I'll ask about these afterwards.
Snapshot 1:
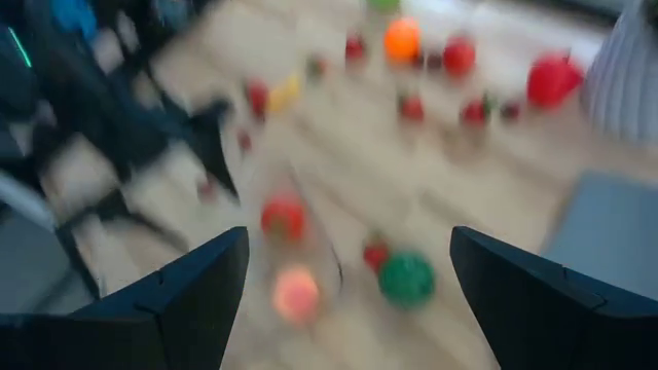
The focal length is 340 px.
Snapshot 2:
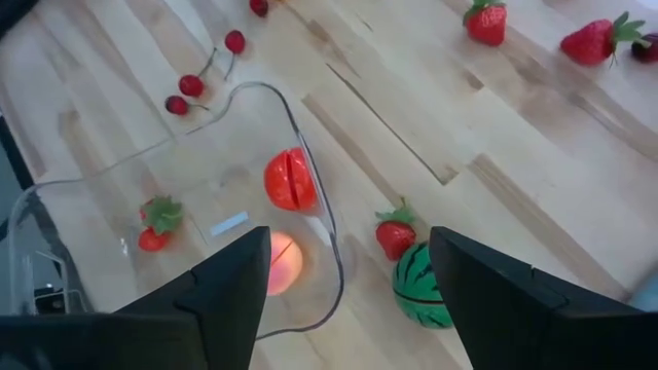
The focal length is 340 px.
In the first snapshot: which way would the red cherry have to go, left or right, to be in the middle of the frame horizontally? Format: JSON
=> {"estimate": "left"}
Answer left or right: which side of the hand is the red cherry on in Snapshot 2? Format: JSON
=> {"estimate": "left"}
